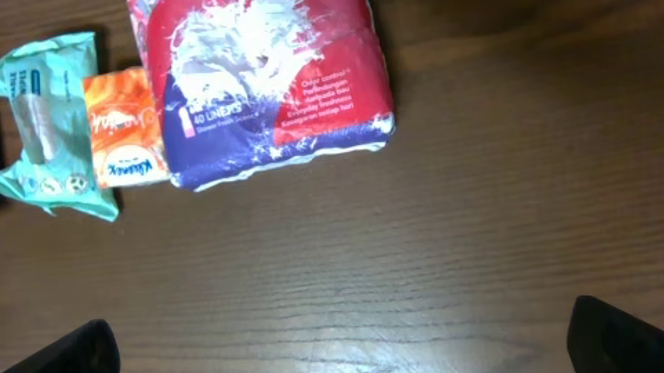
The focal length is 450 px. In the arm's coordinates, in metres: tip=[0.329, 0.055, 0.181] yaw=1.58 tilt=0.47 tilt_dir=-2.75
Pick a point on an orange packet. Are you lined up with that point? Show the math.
Orange packet: pixel (120, 108)
Going straight down, the gripper lands at: (388, 243)
Gap right in the picture ≈ -0.163 m
Gap up in the picture ≈ 0.083 m
Picture right, in the arm's axes = (cos(yaw), sin(yaw)) = (cos(1.58), sin(1.58)) = (-0.009, 1.000)
Picture up, in the arm's axes = (-sin(yaw), cos(yaw)) = (-1.000, -0.009)
Move = gap right · picture right + gap up · picture up = -0.163 · (-0.009, 1.000) + 0.083 · (-1.000, -0.009) = (-0.082, -0.164) m
Goal = tip + move = (0.329, 0.055) + (-0.082, -0.164) = (0.247, -0.109) m
Distance to move = √((-0.082)² + (-0.164)²) = 0.183 m
Lined up (within 0.02 m)? 0.183 ≥ 0.02, so no
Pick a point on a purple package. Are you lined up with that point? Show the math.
Purple package: pixel (258, 43)
Going straight down, the gripper lands at: (388, 243)
Gap right in the picture ≈ -0.062 m
Gap up in the picture ≈ 0.108 m
Picture right, in the arm's axes = (cos(yaw), sin(yaw)) = (cos(1.58), sin(1.58)) = (-0.009, 1.000)
Picture up, in the arm's axes = (-sin(yaw), cos(yaw)) = (-1.000, -0.009)
Move = gap right · picture right + gap up · picture up = -0.062 · (-0.009, 1.000) + 0.108 · (-1.000, -0.009) = (-0.107, -0.063) m
Goal = tip + move = (0.329, 0.055) + (-0.107, -0.063) = (0.222, -0.008) m
Distance to move = √((-0.107)² + (-0.063)²) = 0.124 m
Lined up (within 0.02 m)? 0.124 ≥ 0.02, so no
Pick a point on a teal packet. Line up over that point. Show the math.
Teal packet: pixel (37, 75)
Going straight down, the gripper lands at: (388, 243)
Gap right in the picture ≈ -0.220 m
Gap up in the picture ≈ 0.105 m
Picture right, in the arm's axes = (cos(yaw), sin(yaw)) = (cos(1.58), sin(1.58)) = (-0.009, 1.000)
Picture up, in the arm's axes = (-sin(yaw), cos(yaw)) = (-1.000, -0.009)
Move = gap right · picture right + gap up · picture up = -0.220 · (-0.009, 1.000) + 0.105 · (-1.000, -0.009) = (-0.103, -0.221) m
Goal = tip + move = (0.329, 0.055) + (-0.103, -0.221) = (0.226, -0.166) m
Distance to move = √((-0.103)² + (-0.221)²) = 0.244 m
Lined up before the move (within 0.02 m)? 0.244 ≥ 0.02, so no
